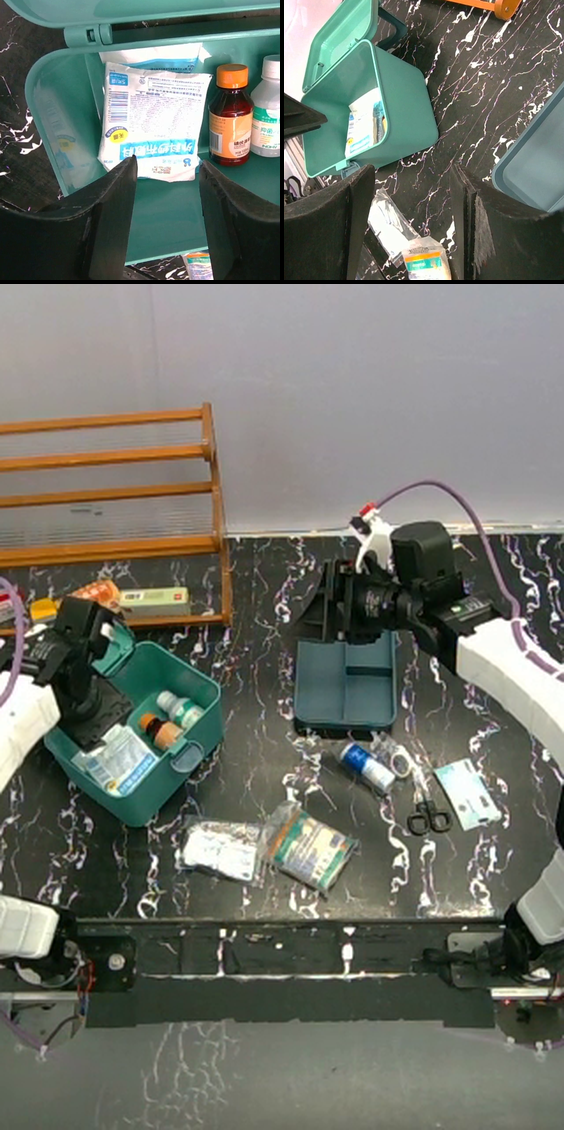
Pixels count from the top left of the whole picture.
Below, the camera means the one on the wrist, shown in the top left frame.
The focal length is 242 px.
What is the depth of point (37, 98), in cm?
11.5
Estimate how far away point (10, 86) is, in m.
0.228
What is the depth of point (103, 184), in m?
0.100
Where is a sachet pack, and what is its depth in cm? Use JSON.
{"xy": [152, 123], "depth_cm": 21.8}
